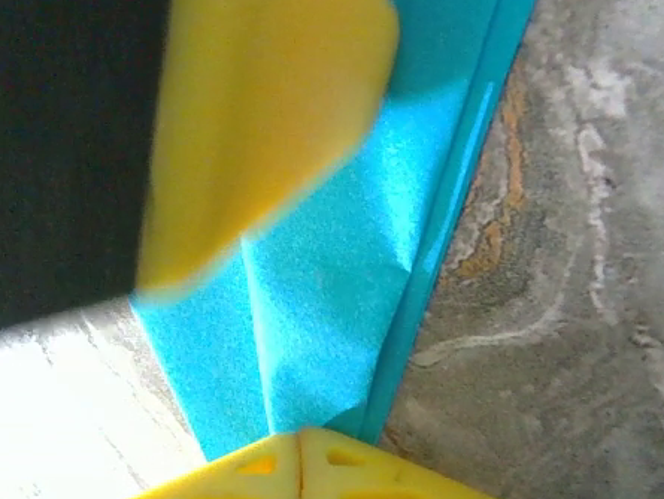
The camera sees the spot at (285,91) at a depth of 5.0 centimeters.
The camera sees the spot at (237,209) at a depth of 5.0 centimeters.
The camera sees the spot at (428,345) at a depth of 8.0 centimeters.
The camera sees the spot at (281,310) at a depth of 8.5 centimeters.
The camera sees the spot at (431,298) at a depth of 7.8 centimeters.
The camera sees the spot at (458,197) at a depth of 7.2 centimeters.
